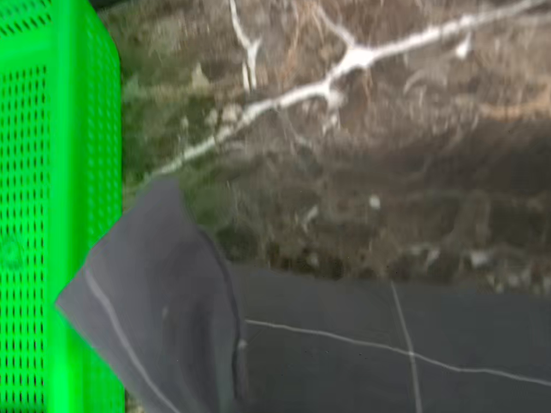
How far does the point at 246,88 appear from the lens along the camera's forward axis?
251mm

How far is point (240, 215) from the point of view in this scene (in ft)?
0.79

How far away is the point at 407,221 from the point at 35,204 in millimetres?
264

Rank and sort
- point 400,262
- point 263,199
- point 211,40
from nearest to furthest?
point 400,262
point 263,199
point 211,40

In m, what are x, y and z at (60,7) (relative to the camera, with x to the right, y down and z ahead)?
(-0.102, -0.087, 0.169)

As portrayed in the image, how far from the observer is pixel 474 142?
219 mm

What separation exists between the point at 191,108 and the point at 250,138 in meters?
0.05

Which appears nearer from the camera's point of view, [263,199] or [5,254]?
[263,199]

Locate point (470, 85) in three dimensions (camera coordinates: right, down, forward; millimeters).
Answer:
(109, -63, 223)

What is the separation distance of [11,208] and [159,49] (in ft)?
0.53

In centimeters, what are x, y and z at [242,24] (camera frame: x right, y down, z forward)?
(-2.4, -11.7, 25.9)

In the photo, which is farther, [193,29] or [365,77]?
[193,29]

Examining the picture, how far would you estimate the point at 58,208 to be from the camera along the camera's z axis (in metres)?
0.15

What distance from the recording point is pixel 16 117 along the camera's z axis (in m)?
0.28

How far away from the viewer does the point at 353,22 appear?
0.24 m

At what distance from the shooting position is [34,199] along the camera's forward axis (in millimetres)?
267

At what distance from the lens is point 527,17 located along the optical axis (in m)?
0.22

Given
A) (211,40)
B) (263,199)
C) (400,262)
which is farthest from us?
(211,40)

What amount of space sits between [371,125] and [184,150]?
0.12 metres

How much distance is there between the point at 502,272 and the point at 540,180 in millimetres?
50

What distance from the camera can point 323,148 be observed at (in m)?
0.23

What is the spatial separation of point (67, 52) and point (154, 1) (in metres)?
0.14

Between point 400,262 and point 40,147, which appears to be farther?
point 40,147
